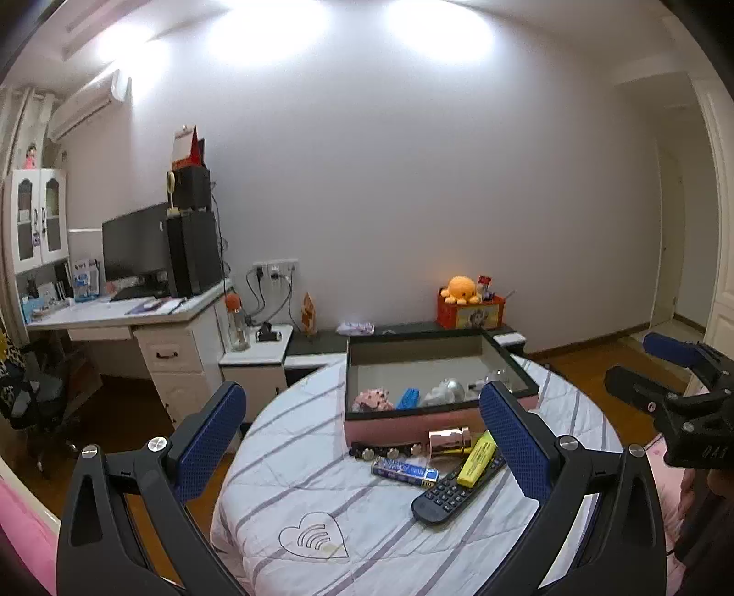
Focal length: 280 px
Depth reading at the surface at (415, 382)?

approx. 48.1 cm

What distance separates the surface at (527, 170) from the camera?

approx. 137.0 cm

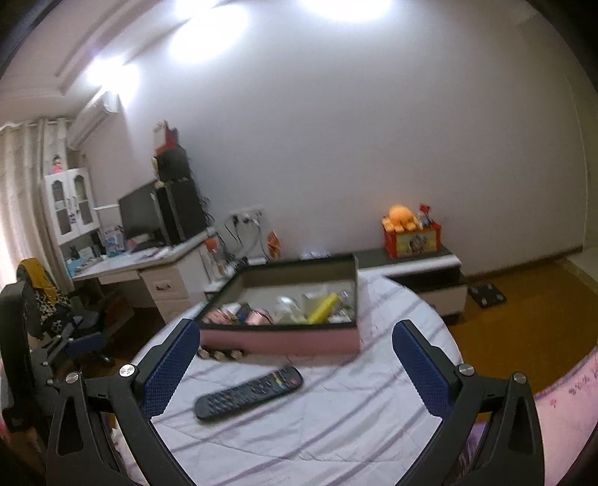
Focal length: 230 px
Depth reading at the surface at (467, 314)?

approx. 111.5 cm

What distance separates the surface at (314, 269) from the camera?

approx. 51.6 cm

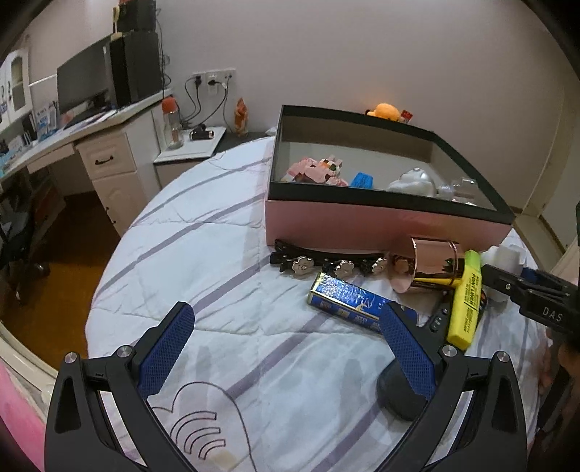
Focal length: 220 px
Depth reading at the surface at (175, 93)?

approx. 96.1 cm

What distance separates the surface at (271, 417) from the camera?

approx. 9.3 cm

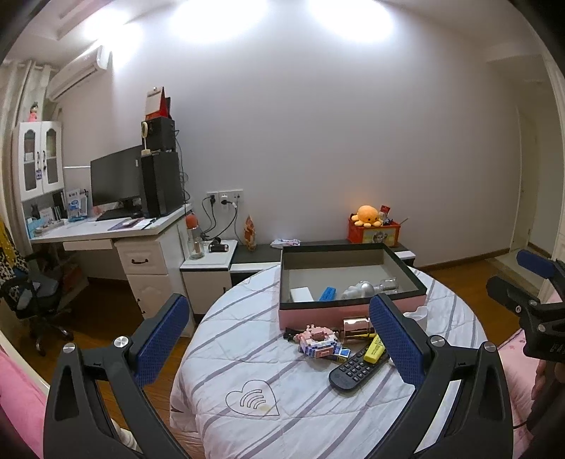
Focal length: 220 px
Depth reading at the surface at (344, 181)?

approx. 143.0 cm

What distance separates the surface at (440, 276) from the camera?

approx. 157.5 cm

